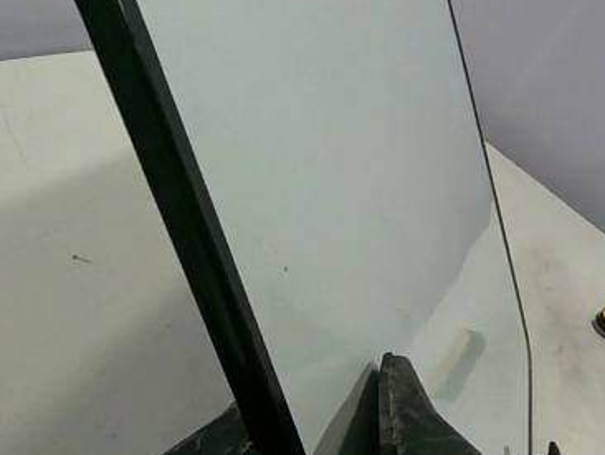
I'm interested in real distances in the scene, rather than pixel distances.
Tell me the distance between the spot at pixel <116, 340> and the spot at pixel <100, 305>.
Roughly 2.3 cm in a straight line.
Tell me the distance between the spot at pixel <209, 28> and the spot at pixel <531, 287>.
Roughly 52.5 cm in a straight line.
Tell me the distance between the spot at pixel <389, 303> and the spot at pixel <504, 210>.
Roughly 54.3 cm in a straight line.
